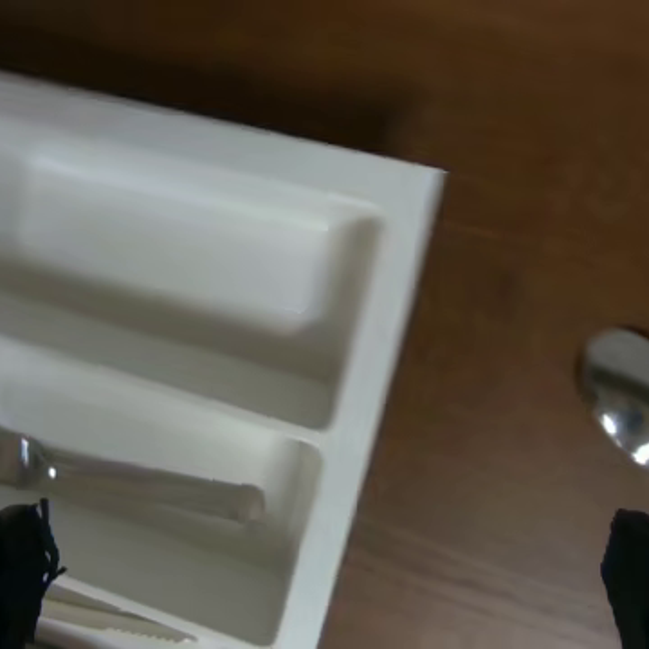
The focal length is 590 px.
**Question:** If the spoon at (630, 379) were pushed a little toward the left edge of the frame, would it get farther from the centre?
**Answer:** no

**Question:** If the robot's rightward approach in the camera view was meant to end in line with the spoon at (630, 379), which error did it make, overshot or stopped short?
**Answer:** stopped short

